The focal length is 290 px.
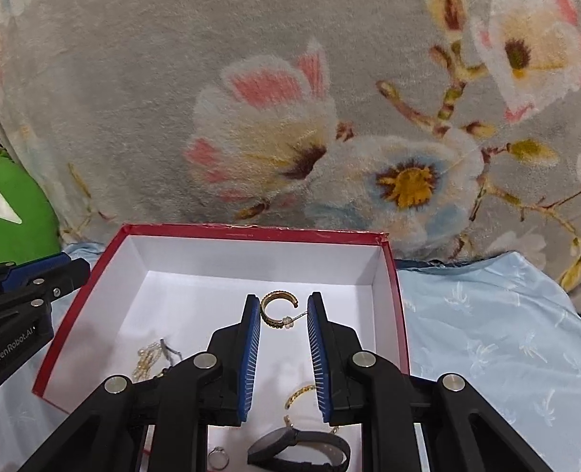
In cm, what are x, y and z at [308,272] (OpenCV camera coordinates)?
(2.1, 4.5, 35.6)

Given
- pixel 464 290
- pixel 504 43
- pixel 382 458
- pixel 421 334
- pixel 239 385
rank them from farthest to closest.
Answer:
pixel 464 290
pixel 421 334
pixel 504 43
pixel 239 385
pixel 382 458

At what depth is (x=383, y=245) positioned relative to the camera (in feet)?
1.009

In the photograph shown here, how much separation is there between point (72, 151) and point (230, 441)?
436 mm

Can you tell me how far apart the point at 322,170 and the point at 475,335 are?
0.273m

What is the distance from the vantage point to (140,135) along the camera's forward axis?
31.6 cm

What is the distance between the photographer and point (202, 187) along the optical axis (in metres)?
0.363

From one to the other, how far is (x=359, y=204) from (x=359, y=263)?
0.071 meters

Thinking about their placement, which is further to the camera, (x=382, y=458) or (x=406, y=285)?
(x=406, y=285)

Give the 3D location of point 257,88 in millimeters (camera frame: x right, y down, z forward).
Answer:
(-31, -142, 259)

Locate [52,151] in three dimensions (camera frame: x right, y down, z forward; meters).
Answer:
(-0.384, -0.135, 0.348)

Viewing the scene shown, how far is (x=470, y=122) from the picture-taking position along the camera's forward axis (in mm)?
243

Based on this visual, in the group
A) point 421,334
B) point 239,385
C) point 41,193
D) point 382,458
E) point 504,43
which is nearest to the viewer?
point 382,458

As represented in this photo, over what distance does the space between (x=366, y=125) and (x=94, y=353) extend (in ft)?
1.294

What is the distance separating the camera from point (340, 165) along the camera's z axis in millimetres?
317

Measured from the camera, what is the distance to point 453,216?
0.338 metres

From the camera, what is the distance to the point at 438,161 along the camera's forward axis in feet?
0.923

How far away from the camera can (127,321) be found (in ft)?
1.092

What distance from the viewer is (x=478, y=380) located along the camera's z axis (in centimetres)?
25.9

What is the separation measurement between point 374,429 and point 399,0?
0.938 ft

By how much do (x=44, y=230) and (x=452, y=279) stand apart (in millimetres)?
720

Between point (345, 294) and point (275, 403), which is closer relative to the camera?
point (275, 403)
